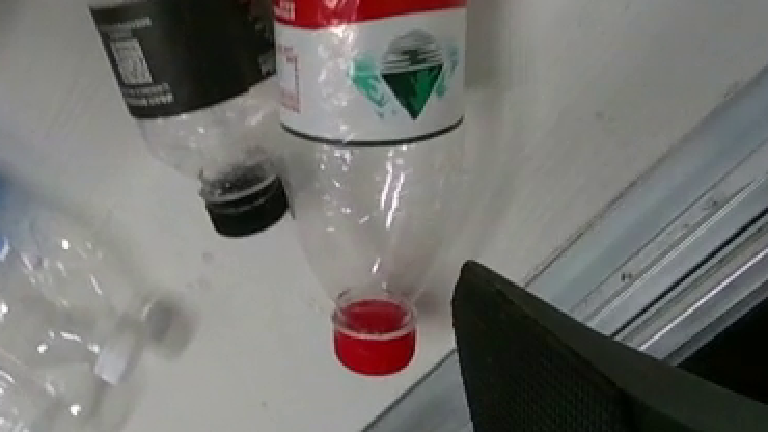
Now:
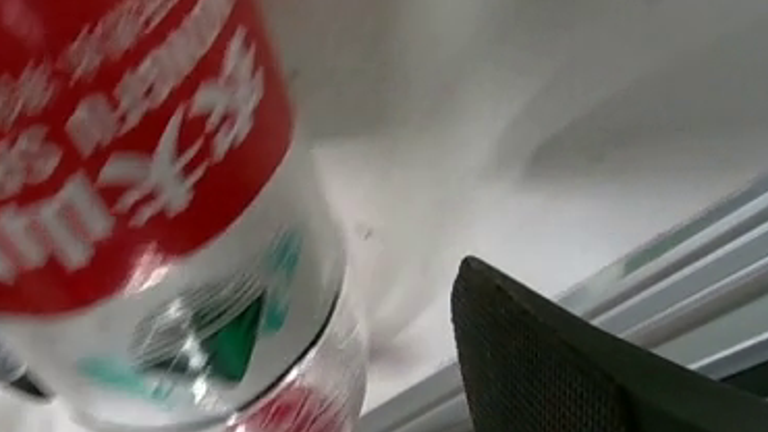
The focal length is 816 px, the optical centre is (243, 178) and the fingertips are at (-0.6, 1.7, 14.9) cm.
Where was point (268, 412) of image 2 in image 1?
[417, 156]
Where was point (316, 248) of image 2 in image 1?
[459, 77]
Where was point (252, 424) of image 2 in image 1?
[405, 163]
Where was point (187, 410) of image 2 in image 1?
[387, 123]
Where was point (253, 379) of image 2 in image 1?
[421, 123]
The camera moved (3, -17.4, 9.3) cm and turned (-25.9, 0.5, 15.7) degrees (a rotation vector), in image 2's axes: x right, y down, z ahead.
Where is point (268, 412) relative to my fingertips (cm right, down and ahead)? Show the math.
In image 1: (417, 156)
Lens distortion: small
With the camera's turn undone = (417, 156) rotated by (25.9, -0.5, -15.7) degrees = (364, -296)
Shift in y = -296 - 412 = -708 px
Pixels from centre = -296 - 178 = -474 px
Depth = (focal length · move down - pixels from centre · move ahead) / shift = (816 · (-17.4) - (-474) · 9.3) / (-708) = (-14198.4 - (-4408.2)) / (-708) = -9790.2 / (-708) = 13.8 cm
Right of the camera = (x - centre x) · depth / focal length = (268 - 243) · 13.8 / 816 = 0.4 cm
Down from the camera = (y - centre y) · depth / focal length = (412 - 178) · 13.8 / 816 = 4.0 cm
Offset = (right, down, depth) - fingertips = (0.4, 4.0, 13.8) - (-0.6, 1.7, 14.9) = (1.0, 2.3, -1.1) cm
Is that point where the fingertips would close? maybe
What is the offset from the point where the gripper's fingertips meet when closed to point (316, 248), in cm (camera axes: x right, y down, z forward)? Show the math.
In image 1: (459, 77)
Lens distortion: small
With the camera's turn undone = (459, 77) rotated by (25.9, -0.5, -15.7) degrees = (394, -416)
Shift in y = -416 - 248 = -664 px
Pixels from centre = -416 - 178 = -594 px
Depth = (focal length · move down - pixels from centre · move ahead) / shift = (816 · (-17.4) - (-594) · 9.3) / (-664) = (-14198.4 - (-5524.2)) / (-664) = -8674.2 / (-664) = 13.1 cm
Right of the camera = (x - centre x) · depth / focal length = (316 - 243) · 13.1 / 816 = 1.2 cm
Down from the camera = (y - centre y) · depth / focal length = (248 - 178) · 13.1 / 816 = 1.1 cm
Offset = (right, down, depth) - fingertips = (1.2, 1.1, 13.1) - (-0.6, 1.7, 14.9) = (1.8, -0.6, -1.8) cm
Is that point where the fingertips would close? maybe
